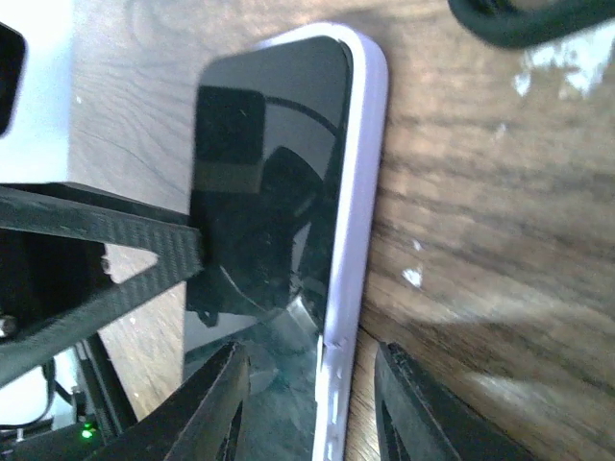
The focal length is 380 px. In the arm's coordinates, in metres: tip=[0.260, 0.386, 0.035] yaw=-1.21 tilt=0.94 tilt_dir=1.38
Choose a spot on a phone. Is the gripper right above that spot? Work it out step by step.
Phone: pixel (289, 127)
Where the gripper would land: (329, 360)
Gap right in the picture ≈ -0.013 m
Gap up in the picture ≈ 0.065 m
Picture right, in the arm's axes = (cos(yaw), sin(yaw)) = (cos(-1.21), sin(-1.21)) = (0.353, -0.936)
Picture up, in the arm's axes = (-sin(yaw), cos(yaw)) = (0.936, 0.353)
Move = gap right · picture right + gap up · picture up = -0.013 · (0.353, -0.936) + 0.065 · (0.936, 0.353) = (0.056, 0.035) m
New position = tip + move = (0.260, 0.386) + (0.056, 0.035) = (0.316, 0.421) m
Distance to move = √(0.056² + 0.035²) = 0.066 m
Lined up (within 0.02 m)? 0.066 ≥ 0.02, so no
